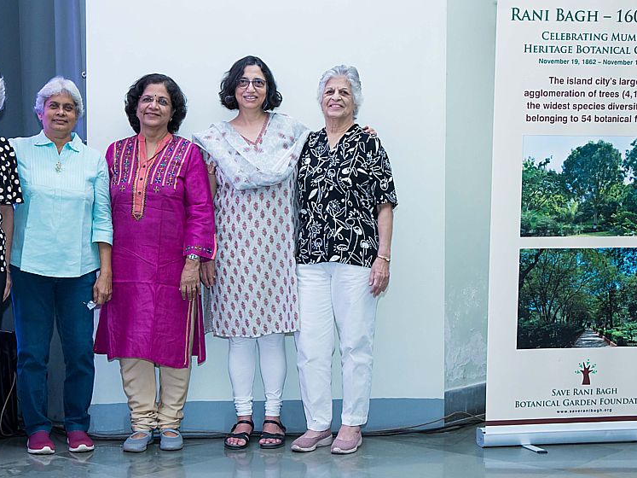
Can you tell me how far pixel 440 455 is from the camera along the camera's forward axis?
3.02 m

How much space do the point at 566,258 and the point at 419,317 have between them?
2.41 ft

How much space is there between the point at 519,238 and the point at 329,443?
1221 millimetres

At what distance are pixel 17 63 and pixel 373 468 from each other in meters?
2.60

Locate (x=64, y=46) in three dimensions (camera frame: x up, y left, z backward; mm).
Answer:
(950, 1255, -3408)

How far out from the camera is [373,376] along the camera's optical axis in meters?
3.42

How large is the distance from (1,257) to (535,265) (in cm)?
224

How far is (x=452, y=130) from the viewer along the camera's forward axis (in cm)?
345

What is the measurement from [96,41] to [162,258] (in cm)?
114

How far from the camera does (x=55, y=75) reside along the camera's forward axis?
3.44 meters

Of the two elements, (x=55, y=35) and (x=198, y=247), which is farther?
(x=55, y=35)

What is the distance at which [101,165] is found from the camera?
2.96 metres

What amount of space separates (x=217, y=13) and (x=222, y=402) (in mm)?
1860

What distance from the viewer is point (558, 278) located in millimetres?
3101

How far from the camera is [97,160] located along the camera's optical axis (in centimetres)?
296

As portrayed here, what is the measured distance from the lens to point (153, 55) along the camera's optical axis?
3.29 m

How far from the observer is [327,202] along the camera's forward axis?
294cm

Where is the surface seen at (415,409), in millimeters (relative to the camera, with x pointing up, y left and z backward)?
(-825, -470, -3429)

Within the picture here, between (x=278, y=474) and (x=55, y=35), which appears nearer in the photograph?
(x=278, y=474)

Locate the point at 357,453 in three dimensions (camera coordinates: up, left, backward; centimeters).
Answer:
(-92, -17, -302)
